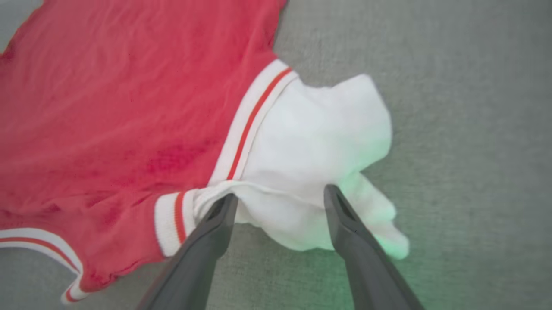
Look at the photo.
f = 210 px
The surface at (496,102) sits 12 centimetres from the camera.
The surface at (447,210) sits 11 centimetres from the camera.
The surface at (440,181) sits 11 centimetres from the camera.
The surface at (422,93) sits 13 centimetres from the camera.
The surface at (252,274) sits 12 centimetres from the camera.
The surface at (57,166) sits 16 centimetres from the camera.
